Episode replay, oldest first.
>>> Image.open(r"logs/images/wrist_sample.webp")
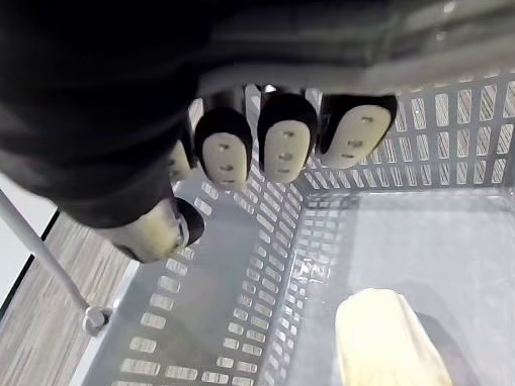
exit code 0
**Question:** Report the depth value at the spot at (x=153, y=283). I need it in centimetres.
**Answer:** ~18.4 centimetres

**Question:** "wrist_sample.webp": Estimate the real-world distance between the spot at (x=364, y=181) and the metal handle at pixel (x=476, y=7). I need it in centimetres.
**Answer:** ~29.9 centimetres

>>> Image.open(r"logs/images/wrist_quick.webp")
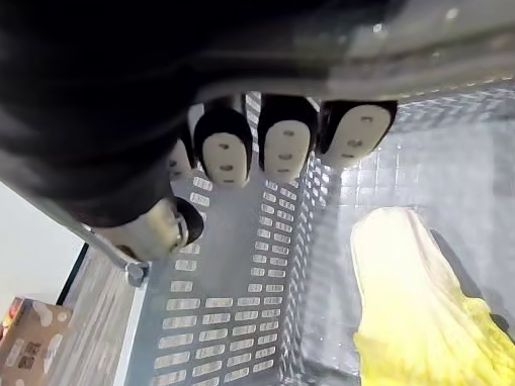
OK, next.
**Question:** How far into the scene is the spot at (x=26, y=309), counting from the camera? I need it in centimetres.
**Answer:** ~133.5 centimetres

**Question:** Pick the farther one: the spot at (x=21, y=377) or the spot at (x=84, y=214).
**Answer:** the spot at (x=21, y=377)

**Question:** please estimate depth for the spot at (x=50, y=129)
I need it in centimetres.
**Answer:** ~5.1 centimetres

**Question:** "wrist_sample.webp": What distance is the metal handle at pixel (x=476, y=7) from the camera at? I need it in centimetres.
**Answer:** ~4.8 centimetres

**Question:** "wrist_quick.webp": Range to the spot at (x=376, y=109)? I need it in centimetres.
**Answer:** ~7.7 centimetres

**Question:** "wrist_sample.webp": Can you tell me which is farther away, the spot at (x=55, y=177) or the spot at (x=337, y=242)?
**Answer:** the spot at (x=337, y=242)

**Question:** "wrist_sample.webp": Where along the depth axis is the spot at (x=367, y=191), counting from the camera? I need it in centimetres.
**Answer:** ~34.1 centimetres

